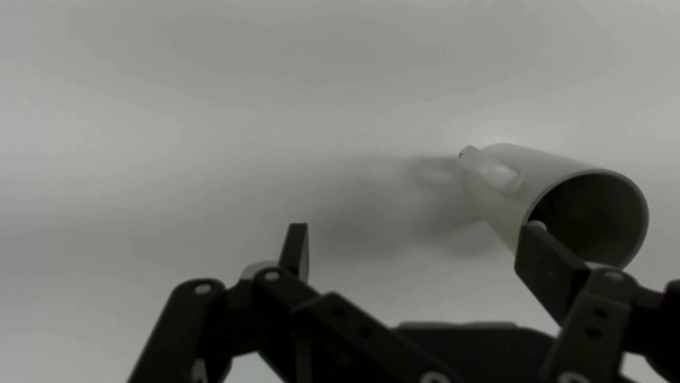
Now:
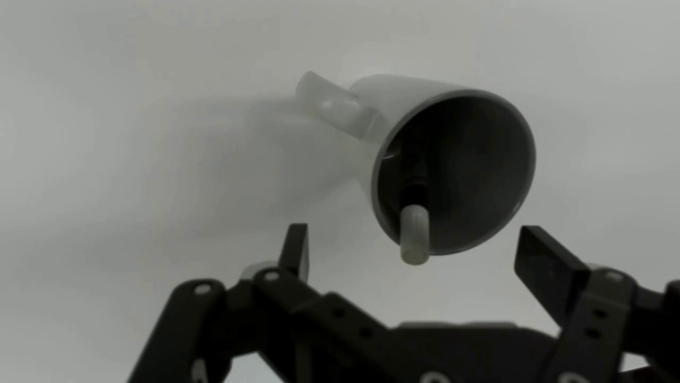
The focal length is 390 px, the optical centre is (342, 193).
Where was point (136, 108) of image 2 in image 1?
[322, 159]
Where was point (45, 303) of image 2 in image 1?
hidden
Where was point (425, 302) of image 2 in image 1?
hidden
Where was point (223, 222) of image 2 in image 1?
[366, 249]
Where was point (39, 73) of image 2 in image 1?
[264, 131]
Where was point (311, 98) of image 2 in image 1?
[473, 165]
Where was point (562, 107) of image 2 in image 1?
[664, 177]
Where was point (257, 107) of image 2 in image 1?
[407, 163]
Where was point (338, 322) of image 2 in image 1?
on the gripper
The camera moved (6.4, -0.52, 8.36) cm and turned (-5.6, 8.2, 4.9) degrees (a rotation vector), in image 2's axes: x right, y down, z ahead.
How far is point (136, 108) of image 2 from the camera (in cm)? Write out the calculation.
Same point in image 1: (322, 159)
Lens distortion: small
Corrected for the turn = (322, 159) rotated by (5.6, -8.2, -4.9) degrees = (260, 123)
Disparity in x = 260 − 136 = 124 px
Pixels from centre = 260 − 342 = -82 px
Depth = (focal length × move right − pixels from centre × move ahead) ÷ disparity = (390 × 6.4 − (-82) × 8.36) ÷ 124 = (2496 − (-685.52)) ÷ 124 = 3181.52 ÷ 124 = 25.7 cm
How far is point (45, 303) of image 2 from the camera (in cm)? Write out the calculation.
Same point in image 1: hidden, so can't triangulate
Depth ≈ 30.2 cm
